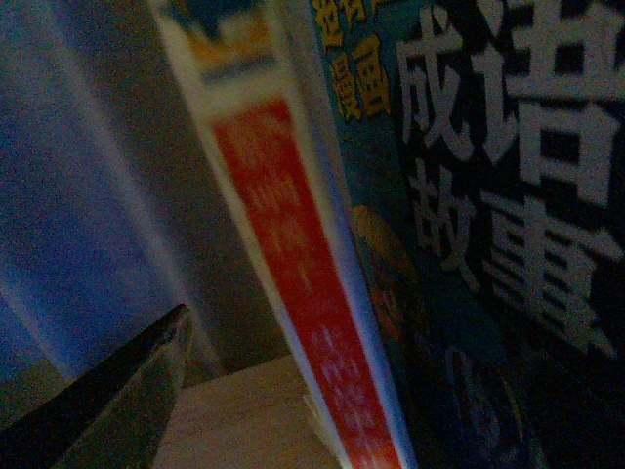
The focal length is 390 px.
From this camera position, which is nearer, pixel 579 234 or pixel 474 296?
pixel 579 234

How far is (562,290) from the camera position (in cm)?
7.4

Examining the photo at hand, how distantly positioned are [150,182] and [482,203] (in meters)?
0.334

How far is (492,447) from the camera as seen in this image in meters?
0.112

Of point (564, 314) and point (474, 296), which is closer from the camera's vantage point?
point (564, 314)

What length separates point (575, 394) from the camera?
7.7cm

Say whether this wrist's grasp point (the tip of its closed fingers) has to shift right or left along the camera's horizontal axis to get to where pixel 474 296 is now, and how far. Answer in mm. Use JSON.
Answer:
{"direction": "right", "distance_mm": 33}

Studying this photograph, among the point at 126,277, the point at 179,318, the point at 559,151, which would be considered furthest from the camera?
the point at 126,277

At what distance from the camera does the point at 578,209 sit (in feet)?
0.214

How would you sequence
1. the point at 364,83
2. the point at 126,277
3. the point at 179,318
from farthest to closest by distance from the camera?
the point at 126,277 > the point at 364,83 > the point at 179,318

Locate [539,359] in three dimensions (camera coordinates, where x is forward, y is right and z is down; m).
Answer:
(0.088, 0.052, 0.027)

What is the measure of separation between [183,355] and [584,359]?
3.37 inches

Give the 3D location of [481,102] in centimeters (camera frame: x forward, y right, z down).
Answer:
(7.4, 3.3, -2.6)

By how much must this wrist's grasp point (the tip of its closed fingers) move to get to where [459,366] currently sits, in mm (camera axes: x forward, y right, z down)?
(16, 36, 17)

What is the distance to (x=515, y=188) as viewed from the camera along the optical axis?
7.5 cm

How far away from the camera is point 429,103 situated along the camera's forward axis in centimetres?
8.8

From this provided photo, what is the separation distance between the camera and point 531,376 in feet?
0.296

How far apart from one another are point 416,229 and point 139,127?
0.302 m

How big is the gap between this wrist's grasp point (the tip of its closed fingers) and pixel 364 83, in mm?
69

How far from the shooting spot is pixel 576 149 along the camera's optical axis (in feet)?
0.202

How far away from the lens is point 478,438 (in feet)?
0.390

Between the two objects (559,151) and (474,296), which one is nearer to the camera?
(559,151)

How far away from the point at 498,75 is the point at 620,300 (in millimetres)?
44

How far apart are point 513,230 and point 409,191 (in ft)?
0.119

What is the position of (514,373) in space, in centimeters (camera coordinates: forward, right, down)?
(9.5, 5.0, 3.3)

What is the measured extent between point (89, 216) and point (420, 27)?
0.359m

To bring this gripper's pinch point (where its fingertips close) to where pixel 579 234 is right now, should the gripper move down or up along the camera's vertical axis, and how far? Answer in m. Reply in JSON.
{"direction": "up", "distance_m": 0.022}
